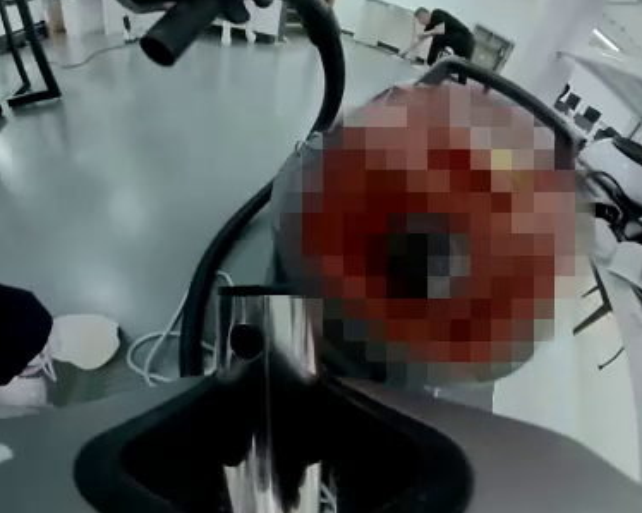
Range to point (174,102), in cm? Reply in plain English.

The distance between the lens and point (174,102) is 95.8 centimeters.

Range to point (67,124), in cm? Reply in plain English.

The distance between the lens and point (67,124) is 69.2 centimeters.

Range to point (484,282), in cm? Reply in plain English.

The distance between the lens and point (484,282) is 14.2 centimeters.

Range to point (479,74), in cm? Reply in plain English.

The distance between the lens and point (479,74) is 17.1 centimeters.

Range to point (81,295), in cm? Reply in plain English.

The distance between the lens and point (81,295) is 39.3 centimeters.

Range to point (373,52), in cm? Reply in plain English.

The distance between the lens and point (373,52) is 303.5 centimeters.

